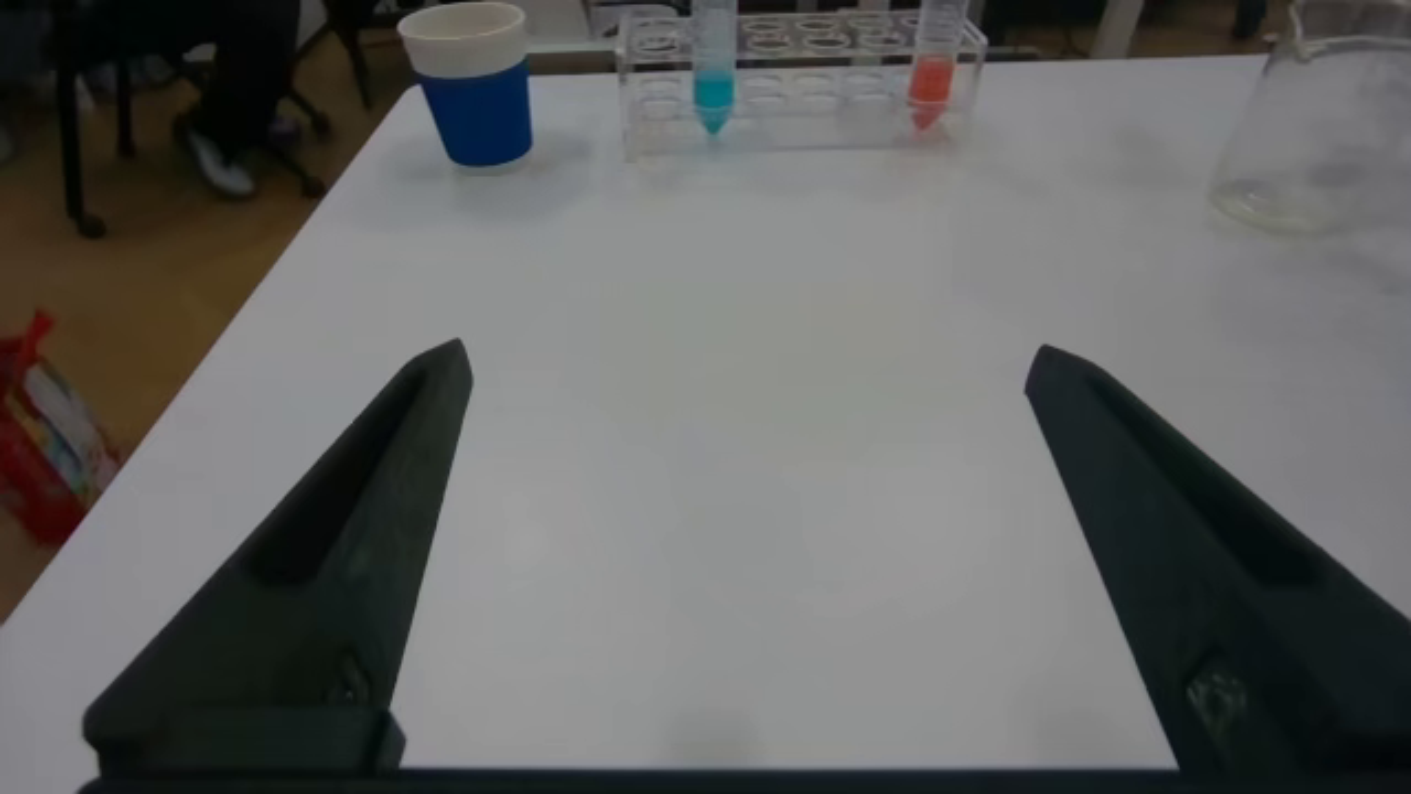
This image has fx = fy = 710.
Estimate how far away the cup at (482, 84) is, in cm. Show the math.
Real span ≈ 6.3 cm
Opposite edges: (423, 88), (526, 82)
Span in pixels = √((526 - 423)² + (88 - 82)²) = 103 px
Distance = focal length · real span / span in pixels = 710 · 6.3 / 103 = 43.4 cm
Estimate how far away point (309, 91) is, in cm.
259.8
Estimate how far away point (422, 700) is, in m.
0.226
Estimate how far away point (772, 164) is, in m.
0.486
